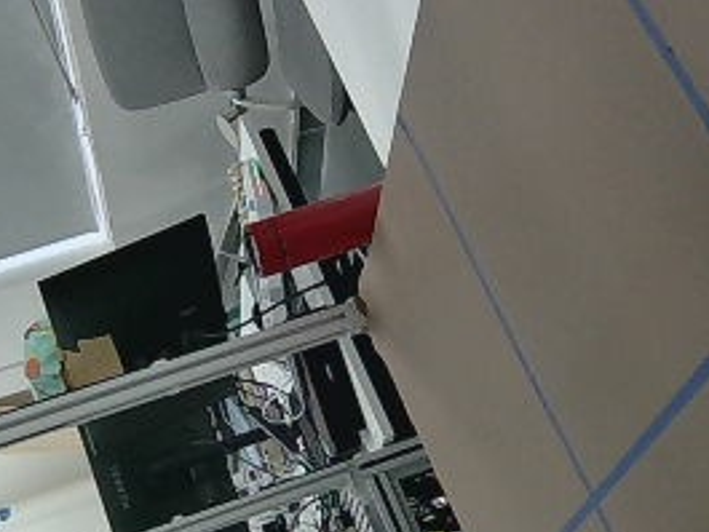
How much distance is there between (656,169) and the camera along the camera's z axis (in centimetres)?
75.2

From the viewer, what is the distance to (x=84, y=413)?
139.6cm

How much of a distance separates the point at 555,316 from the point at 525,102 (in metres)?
0.170

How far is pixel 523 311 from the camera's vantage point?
1022 mm

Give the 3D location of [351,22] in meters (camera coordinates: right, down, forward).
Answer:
(-0.004, -0.299, 1.544)

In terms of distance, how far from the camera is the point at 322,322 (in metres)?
1.468

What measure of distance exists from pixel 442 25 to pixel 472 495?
0.536 meters

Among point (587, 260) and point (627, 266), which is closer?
point (627, 266)

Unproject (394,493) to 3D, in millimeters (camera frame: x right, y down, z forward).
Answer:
(66, 373, 2017)

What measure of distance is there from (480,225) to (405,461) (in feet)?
3.457

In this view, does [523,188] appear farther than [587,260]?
Yes

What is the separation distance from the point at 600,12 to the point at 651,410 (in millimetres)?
274

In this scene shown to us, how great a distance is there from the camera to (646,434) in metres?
0.874

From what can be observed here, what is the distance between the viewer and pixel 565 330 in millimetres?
951

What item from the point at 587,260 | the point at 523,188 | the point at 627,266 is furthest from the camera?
the point at 523,188

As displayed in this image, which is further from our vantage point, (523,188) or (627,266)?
(523,188)

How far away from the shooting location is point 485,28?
92.2 cm

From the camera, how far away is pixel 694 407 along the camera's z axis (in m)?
0.795

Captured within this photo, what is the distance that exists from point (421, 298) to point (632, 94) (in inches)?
21.31

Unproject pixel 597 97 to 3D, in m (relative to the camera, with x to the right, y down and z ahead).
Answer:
(0.152, -0.105, 0.793)

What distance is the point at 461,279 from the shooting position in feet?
3.731

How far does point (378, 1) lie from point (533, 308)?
56.6 cm

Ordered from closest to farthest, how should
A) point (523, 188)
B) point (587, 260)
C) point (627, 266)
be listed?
point (627, 266), point (587, 260), point (523, 188)
